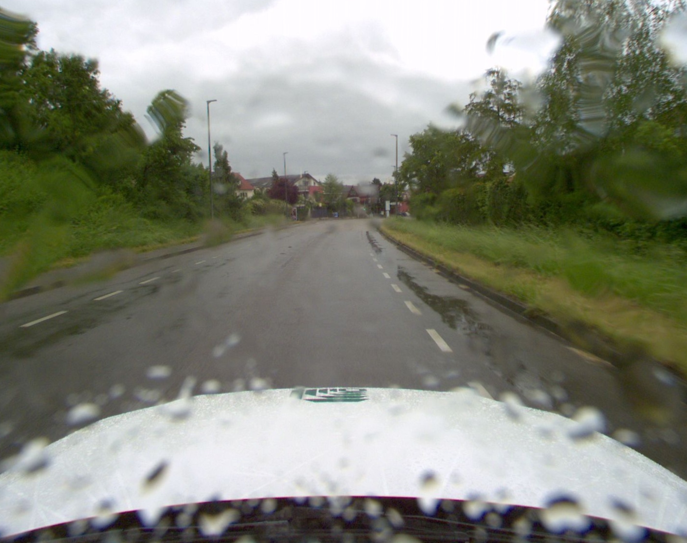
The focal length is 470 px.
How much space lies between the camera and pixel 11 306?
7710 mm

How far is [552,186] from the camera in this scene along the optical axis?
1734 cm

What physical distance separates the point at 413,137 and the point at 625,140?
40441 mm

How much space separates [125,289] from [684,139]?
15.0 meters

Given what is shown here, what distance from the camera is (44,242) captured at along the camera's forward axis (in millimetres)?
13311

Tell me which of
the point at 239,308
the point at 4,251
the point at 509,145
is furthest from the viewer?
the point at 509,145

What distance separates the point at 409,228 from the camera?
87.7 ft

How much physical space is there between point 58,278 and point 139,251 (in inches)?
275

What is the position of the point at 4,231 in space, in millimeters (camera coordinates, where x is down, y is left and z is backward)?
(-1140, 9640, -12894)

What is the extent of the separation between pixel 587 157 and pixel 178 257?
1440 centimetres

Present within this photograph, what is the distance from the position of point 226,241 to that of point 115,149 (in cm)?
817

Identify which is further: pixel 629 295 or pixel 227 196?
pixel 227 196

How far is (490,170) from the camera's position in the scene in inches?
1234

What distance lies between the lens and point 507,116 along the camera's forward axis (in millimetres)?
33646

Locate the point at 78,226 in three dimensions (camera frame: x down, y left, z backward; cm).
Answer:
(-157, 936, -1607)

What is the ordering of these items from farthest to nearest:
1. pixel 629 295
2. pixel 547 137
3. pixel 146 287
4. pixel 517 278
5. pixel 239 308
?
pixel 547 137
pixel 146 287
pixel 517 278
pixel 239 308
pixel 629 295

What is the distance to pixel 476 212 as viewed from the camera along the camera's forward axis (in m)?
27.3

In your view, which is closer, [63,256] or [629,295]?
[629,295]

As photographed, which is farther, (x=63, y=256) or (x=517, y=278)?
(x=63, y=256)

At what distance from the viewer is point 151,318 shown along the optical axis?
22.9ft

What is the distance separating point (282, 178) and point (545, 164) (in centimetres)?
5974

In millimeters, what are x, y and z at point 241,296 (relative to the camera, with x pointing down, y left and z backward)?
(427, 1918, -8745)

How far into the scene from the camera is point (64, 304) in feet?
25.8
